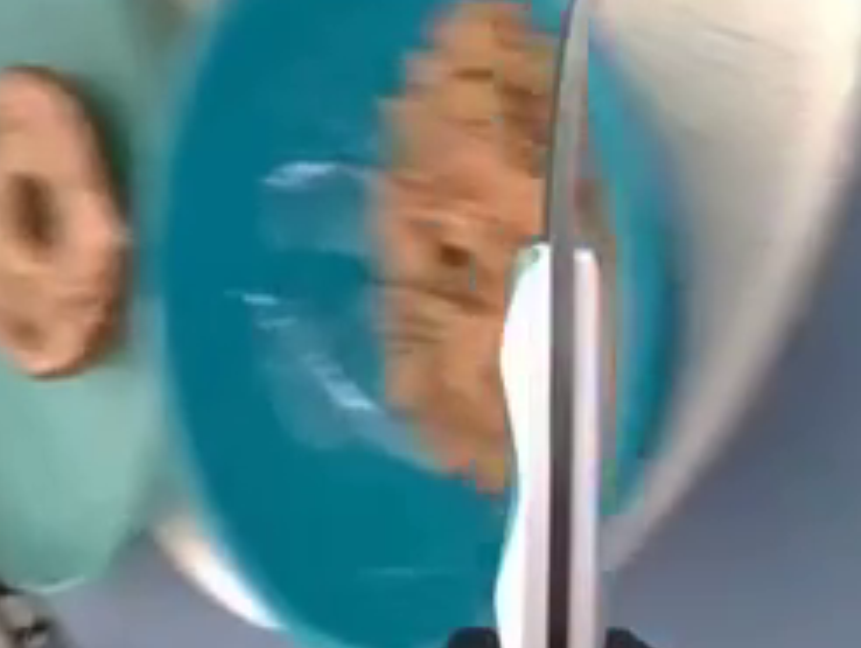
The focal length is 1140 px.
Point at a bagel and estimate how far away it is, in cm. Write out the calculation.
Position in the image: (50, 239)
Endpoints: (37, 376), (60, 80)
Size in the image = √((60 − 37)² + (376 − 80)²) = 297 px
Actual size ≈ 10.3 cm
Distance from the camera = focal length × actual size / size in the image = 1140 × 10.3 / 297 = 39.5 cm
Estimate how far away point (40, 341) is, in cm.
40.6
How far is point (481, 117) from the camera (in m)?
0.22
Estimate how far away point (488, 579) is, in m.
0.24
